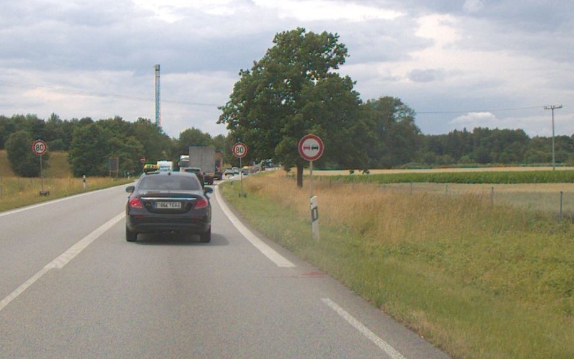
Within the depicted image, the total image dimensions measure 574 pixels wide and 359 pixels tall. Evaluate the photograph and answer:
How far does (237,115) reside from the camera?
75.3m

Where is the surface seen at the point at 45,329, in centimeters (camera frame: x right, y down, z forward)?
(-228, 136, 932)

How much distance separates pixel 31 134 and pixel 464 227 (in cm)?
3148

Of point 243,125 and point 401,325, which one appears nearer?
point 401,325

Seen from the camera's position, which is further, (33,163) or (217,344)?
(33,163)

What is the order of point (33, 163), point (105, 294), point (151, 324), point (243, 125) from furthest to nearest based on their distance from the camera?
point (243, 125), point (33, 163), point (105, 294), point (151, 324)

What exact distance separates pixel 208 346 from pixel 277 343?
635 mm

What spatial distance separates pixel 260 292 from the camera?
41.2 ft

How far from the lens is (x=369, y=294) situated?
479 inches

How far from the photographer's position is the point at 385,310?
1110 centimetres

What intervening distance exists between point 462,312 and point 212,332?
269cm

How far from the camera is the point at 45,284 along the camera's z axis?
1283cm

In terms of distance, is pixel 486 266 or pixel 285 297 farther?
pixel 486 266

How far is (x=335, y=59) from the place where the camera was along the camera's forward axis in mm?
77729

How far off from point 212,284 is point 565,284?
18.5ft

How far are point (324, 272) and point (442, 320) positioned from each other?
523 centimetres

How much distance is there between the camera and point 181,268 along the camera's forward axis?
15331 millimetres

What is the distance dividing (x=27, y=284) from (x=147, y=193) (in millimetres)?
8496

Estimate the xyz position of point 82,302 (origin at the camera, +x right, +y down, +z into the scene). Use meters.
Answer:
(-2.33, 1.33, 11.24)

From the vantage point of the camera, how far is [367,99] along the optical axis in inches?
3106

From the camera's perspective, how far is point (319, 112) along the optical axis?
72.8m

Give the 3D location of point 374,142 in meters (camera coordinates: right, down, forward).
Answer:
(6.47, -2.65, 76.05)

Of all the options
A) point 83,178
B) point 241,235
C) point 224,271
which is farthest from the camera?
point 83,178
